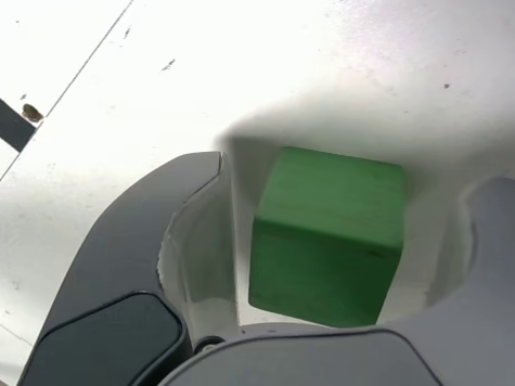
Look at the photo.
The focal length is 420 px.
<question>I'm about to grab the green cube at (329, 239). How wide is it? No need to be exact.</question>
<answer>38 mm</answer>
